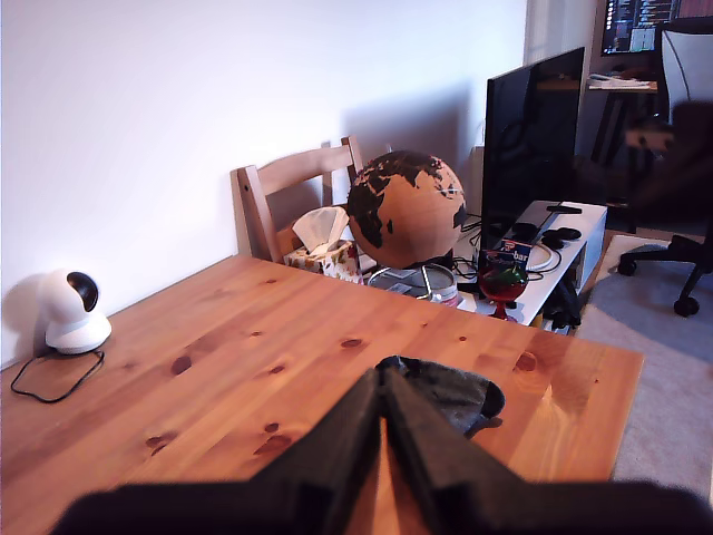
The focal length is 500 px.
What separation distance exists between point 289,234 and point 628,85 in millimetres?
2213

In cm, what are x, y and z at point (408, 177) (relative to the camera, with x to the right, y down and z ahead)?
(7.7, -20.0, 100.1)

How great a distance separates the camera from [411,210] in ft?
3.256

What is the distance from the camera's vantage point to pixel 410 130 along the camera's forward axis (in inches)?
61.12

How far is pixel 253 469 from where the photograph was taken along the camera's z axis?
1.713ft

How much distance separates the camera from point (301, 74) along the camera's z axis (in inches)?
43.49

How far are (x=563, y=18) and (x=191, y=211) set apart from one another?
2126 mm

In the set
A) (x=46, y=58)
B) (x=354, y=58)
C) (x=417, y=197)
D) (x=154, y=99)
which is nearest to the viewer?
(x=46, y=58)

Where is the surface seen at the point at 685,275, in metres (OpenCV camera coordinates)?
(1.494, -0.010, 2.396)

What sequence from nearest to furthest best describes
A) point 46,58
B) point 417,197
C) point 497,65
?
point 46,58
point 417,197
point 497,65

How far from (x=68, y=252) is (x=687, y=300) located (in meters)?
2.243

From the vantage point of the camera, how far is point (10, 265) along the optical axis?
0.710 metres

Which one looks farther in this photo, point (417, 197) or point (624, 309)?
point (624, 309)

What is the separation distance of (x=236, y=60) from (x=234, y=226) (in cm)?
31.9

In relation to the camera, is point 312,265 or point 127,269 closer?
point 127,269

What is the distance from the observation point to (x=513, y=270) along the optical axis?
1319 mm

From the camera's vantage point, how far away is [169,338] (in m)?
0.775

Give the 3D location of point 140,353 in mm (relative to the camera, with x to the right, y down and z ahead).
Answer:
(-334, 111, 740)

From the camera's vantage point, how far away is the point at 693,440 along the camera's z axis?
1.490 m

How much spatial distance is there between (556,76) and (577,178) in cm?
78.5

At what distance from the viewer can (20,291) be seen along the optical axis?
2.393ft

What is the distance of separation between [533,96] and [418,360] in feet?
3.936

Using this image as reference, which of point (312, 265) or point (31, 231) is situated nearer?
point (31, 231)
